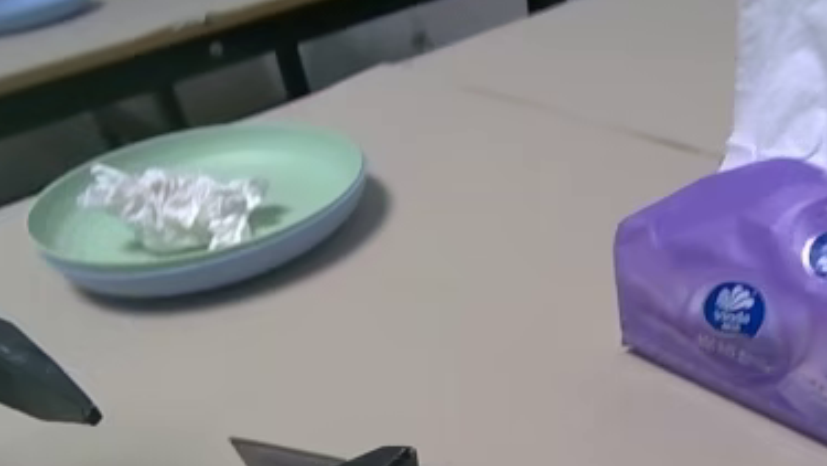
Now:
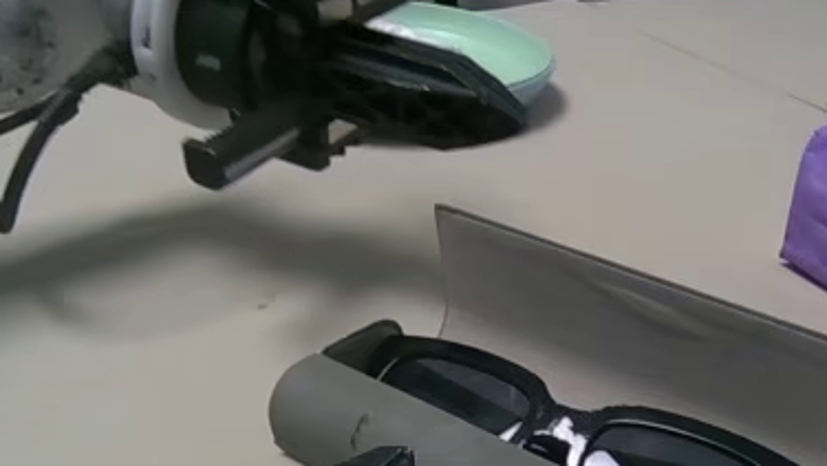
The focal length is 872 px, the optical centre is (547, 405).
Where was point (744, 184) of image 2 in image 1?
[580, 257]
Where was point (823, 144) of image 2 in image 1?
[629, 236]
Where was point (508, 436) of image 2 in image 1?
out of view
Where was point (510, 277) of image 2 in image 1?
out of view
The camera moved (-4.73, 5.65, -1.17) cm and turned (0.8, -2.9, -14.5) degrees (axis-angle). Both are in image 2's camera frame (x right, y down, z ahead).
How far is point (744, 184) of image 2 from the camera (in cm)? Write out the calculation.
Same point in image 1: (580, 257)
Lens distortion: small
With the camera's turn undone = (580, 257) rotated by (-0.8, 2.9, 14.5) degrees = (658, 287)
Shift in y = 287 - 184 = 103 px
Pixels from centre = 287 - 405 = -118 px
Depth = (focal length * move down - pixels from centre * move ahead) / shift = (872 * 5.65 - (-118) * (-1.17)) / 103 = (4926.8 - 138.06) / 103 = 4788.74 / 103 = 46.5 cm
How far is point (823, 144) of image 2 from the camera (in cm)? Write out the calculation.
Same point in image 1: (629, 236)
Lens distortion: small
With the camera's turn undone = (629, 236) rotated by (-0.8, 2.9, 14.5) degrees = (712, 279)
Shift in y = 279 - 144 = 135 px
Pixels from centre = 279 - 405 = -126 px
Depth = (focal length * move down - pixels from centre * move ahead) / shift = (872 * 5.65 - (-126) * (-1.17)) / 135 = (4926.8 - 147.42) / 135 = 4779.38 / 135 = 35.4 cm
